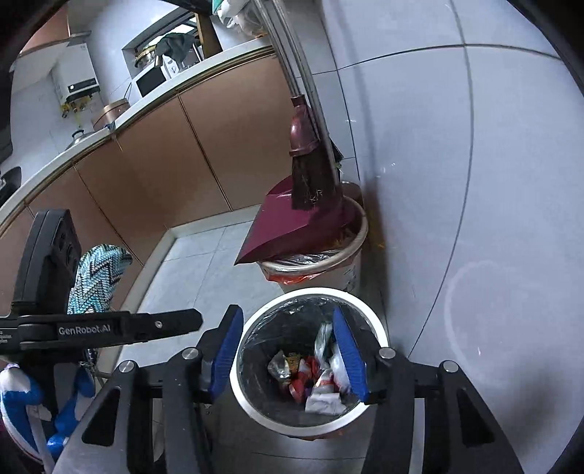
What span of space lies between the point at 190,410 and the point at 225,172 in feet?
3.33

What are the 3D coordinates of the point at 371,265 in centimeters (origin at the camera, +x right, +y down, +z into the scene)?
(26.7, 3.7, 69.0)

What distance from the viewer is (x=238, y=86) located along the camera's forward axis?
664 millimetres

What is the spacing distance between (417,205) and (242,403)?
14.01 inches

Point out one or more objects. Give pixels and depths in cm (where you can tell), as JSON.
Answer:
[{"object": "teal zigzag slipper", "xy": [98, 276], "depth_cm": 27.9}, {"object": "white table", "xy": [153, 98], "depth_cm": 66.5}, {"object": "microwave", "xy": [151, 80]}]

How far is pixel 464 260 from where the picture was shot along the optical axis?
136 mm

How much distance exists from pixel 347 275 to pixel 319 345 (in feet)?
0.54

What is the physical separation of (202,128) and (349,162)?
61.6 centimetres

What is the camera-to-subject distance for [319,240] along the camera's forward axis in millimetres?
423

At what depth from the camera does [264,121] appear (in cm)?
76.9

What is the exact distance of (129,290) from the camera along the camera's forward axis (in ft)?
2.85

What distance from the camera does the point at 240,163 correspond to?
90.7cm

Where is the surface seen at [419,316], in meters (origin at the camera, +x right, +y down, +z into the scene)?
(0.184, 0.088, 0.269)

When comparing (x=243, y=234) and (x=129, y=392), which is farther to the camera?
(x=243, y=234)

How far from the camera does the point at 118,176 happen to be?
32.94 inches

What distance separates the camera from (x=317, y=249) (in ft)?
1.43

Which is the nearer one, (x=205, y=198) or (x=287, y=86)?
(x=287, y=86)

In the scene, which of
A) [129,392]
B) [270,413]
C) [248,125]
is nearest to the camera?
[129,392]
